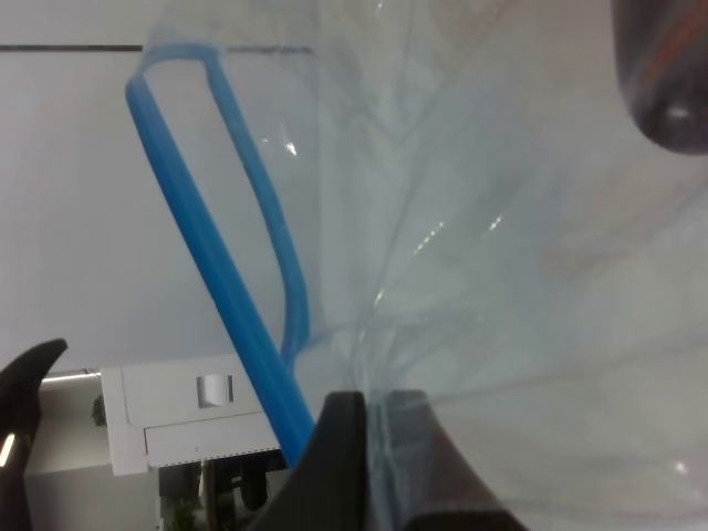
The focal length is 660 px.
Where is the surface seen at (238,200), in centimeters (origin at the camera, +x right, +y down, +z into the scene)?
(-14.2, -8.7, 83.4)

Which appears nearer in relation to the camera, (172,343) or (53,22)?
(53,22)

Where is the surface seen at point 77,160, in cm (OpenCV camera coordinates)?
(-34.2, -13.6, 84.1)

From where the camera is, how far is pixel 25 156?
827 mm

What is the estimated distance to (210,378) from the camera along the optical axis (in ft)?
4.889

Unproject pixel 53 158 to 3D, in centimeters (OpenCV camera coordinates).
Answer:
(-37.0, -13.8, 83.5)

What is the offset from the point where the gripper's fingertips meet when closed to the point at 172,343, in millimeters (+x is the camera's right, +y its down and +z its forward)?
(-270, 78, 866)

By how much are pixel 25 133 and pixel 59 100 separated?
0.059m

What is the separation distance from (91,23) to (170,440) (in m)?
1.035

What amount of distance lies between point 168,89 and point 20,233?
28.3cm

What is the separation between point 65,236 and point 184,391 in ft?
2.264

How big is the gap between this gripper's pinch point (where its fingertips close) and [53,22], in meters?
0.794

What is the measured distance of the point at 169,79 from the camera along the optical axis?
772mm

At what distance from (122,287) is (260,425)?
0.731 m

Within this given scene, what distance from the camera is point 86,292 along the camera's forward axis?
3.007ft

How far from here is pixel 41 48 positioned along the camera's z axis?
77.8 cm

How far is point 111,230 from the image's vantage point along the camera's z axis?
2.907ft

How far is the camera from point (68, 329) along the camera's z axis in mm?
934

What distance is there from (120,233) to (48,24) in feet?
0.871

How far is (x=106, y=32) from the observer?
2.551ft

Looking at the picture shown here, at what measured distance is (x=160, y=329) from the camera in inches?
38.21
